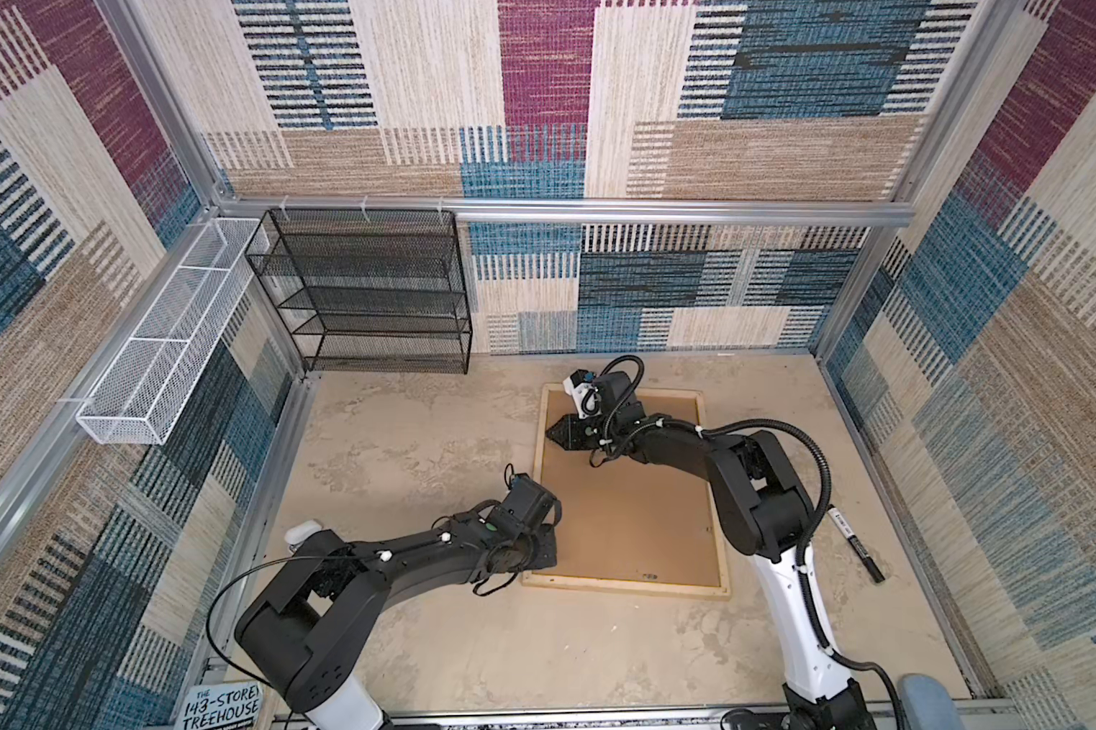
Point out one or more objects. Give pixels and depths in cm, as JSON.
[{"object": "grey blue padded object", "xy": [930, 712], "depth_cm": 75.6}, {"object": "white wire mesh basket", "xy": [206, 287], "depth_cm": 87.3}, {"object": "black wire mesh shelf", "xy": [355, 290], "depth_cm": 112.4}]
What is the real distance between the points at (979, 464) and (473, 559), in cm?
78.0
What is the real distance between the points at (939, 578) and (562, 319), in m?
0.845
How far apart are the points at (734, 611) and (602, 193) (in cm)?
74.7
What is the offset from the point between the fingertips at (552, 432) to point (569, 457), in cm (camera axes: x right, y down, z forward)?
3.0, 4.1, -8.1
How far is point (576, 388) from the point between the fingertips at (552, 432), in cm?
11.6
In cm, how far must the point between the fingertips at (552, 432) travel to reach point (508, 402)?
13.6
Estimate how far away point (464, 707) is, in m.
0.789
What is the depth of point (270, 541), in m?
0.961
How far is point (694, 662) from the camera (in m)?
0.827
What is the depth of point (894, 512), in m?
1.035
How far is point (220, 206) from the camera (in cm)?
93.4
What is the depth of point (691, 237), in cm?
105.9
